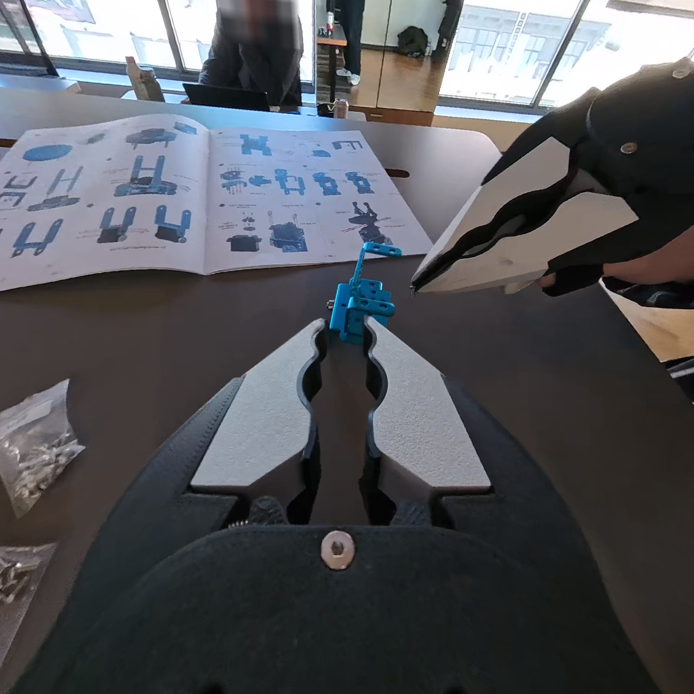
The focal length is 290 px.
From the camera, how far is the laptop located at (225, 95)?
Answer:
114.1 cm
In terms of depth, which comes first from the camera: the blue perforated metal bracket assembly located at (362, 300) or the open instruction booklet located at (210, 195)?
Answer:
the blue perforated metal bracket assembly
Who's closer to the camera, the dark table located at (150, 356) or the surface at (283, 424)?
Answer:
the surface at (283, 424)
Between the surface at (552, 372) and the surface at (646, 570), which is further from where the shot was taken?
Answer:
the surface at (552, 372)
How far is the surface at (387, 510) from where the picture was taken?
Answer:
15.0 cm
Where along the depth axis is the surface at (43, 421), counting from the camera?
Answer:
14.8 cm
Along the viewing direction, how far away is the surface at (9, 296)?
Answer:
20.7 cm
